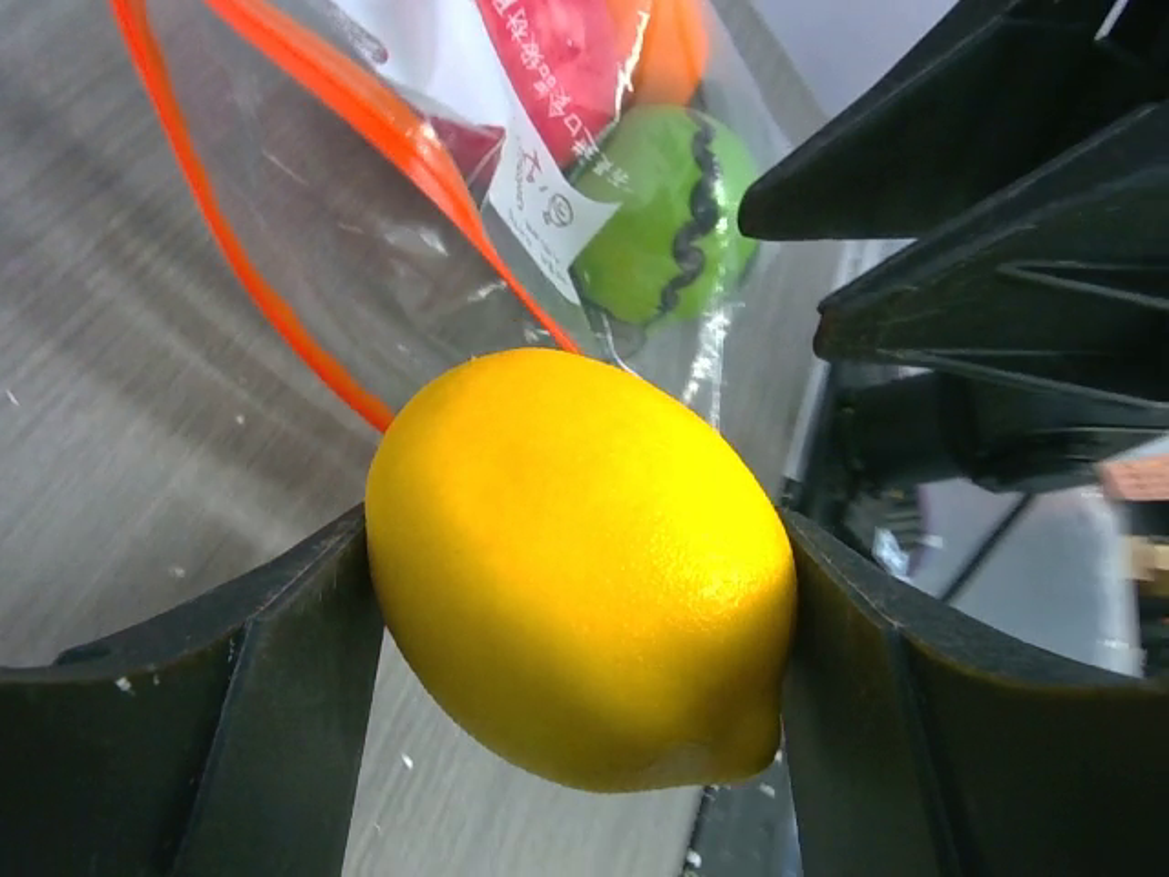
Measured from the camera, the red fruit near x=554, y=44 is 21.4 cm away.
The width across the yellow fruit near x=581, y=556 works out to 6.6 cm.
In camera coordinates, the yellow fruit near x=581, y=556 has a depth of 9.9 cm.
